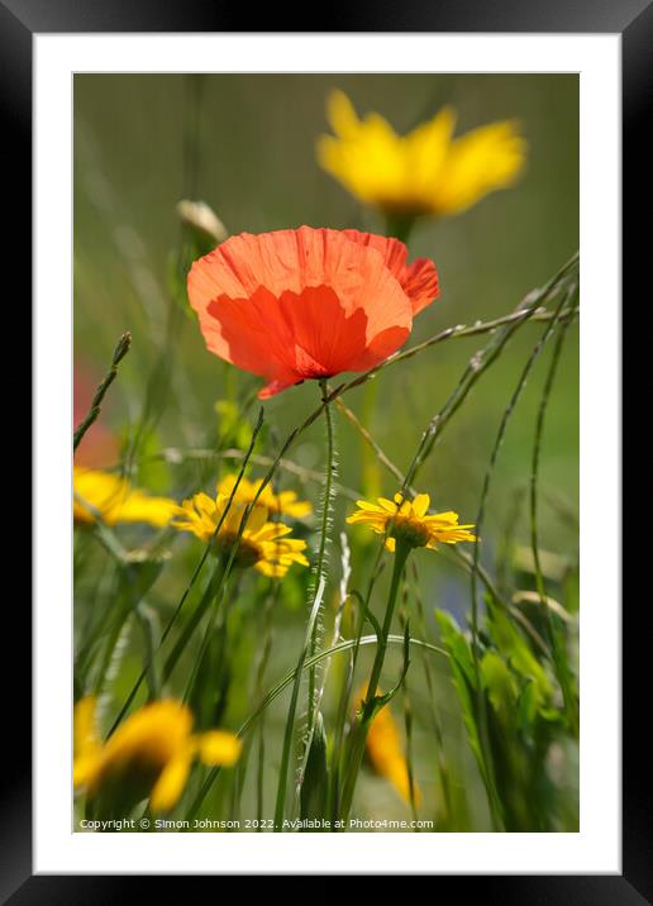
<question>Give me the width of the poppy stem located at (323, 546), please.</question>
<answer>2 mm</answer>
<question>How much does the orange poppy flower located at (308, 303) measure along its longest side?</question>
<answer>Probably 68 mm.</answer>
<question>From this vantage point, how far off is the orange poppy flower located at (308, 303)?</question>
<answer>The depth is 432 mm.</answer>
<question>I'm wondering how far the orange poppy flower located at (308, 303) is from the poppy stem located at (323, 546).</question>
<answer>It's about 71 mm.</answer>
